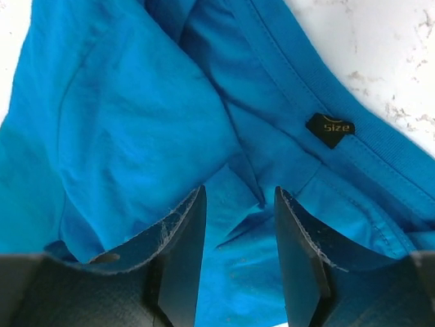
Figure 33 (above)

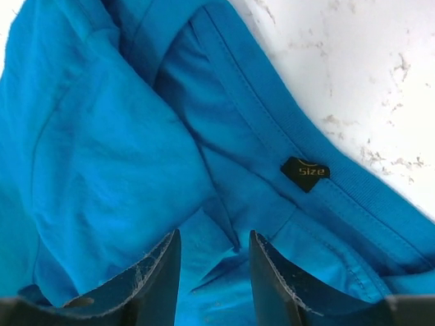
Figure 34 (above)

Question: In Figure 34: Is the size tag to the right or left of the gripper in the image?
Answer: right

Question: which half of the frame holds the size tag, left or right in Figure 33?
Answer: right

